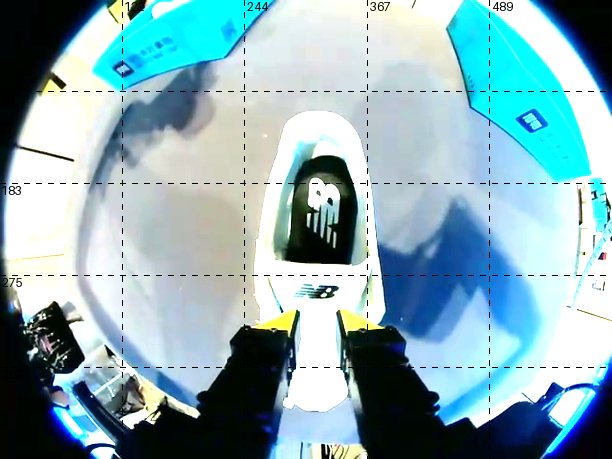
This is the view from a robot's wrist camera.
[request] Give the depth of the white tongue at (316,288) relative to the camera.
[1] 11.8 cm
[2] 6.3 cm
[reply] 1
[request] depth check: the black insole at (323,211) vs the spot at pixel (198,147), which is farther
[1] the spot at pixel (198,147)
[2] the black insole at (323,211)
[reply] 1
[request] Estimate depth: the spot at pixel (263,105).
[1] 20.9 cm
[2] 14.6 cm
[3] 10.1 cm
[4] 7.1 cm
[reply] 1
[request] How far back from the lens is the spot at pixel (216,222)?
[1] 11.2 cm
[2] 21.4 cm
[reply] 2
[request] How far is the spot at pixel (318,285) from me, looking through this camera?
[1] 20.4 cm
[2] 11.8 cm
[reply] 2
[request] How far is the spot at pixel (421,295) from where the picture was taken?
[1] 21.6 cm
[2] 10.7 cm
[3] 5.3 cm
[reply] 1
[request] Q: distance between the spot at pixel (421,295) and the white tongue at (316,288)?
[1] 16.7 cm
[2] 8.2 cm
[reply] 1
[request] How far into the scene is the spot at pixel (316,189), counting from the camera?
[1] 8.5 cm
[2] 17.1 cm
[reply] 2
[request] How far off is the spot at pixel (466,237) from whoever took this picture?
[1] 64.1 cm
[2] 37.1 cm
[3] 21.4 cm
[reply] 3
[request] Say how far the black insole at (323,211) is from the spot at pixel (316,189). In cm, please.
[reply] 2.0 cm.
